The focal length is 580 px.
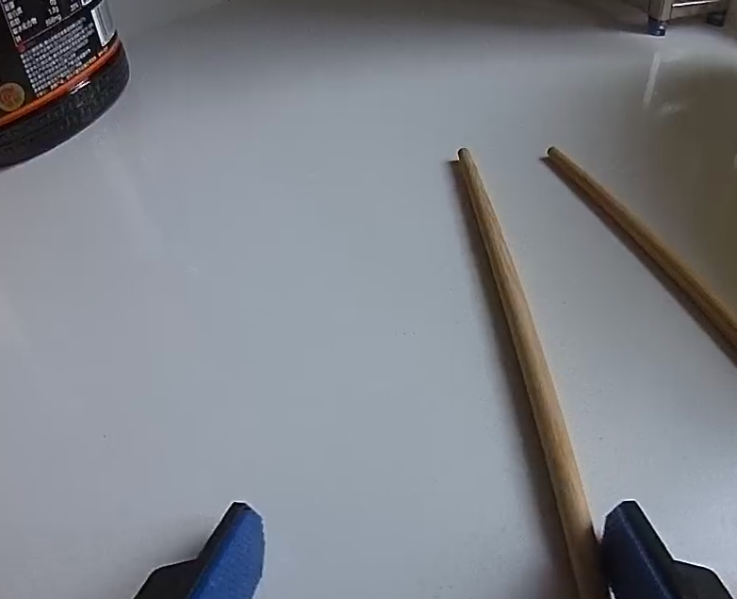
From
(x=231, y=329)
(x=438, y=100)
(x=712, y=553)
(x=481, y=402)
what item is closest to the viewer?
(x=712, y=553)

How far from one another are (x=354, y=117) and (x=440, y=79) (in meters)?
0.049

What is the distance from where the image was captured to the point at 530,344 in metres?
0.144

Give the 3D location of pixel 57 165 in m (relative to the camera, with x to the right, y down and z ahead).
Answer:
(-0.149, -0.067, 0.244)

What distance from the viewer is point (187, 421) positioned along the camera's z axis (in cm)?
14.5

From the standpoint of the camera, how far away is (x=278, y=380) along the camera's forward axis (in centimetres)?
15.0

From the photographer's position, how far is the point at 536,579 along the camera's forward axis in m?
0.109

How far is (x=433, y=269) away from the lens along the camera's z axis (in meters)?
0.172

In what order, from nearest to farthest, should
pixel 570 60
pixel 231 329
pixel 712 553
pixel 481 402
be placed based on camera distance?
pixel 712 553, pixel 481 402, pixel 231 329, pixel 570 60

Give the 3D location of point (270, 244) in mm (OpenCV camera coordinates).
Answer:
(-32, -18, 186)

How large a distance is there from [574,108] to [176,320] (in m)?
0.181

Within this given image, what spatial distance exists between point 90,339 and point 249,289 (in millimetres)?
54

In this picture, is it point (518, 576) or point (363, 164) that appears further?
point (363, 164)

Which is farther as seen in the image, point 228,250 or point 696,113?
point 696,113

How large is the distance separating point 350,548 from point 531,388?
0.059 meters

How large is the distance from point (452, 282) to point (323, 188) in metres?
0.065

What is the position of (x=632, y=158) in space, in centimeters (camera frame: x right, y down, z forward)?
(10.1, -5.8, 20.4)

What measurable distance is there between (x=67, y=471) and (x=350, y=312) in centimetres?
9.2

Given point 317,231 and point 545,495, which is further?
point 317,231

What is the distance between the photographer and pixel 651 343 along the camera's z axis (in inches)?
5.76

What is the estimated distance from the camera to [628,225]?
0.175 metres

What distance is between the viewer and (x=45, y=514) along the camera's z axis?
0.130m

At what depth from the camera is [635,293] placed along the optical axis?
0.159 meters
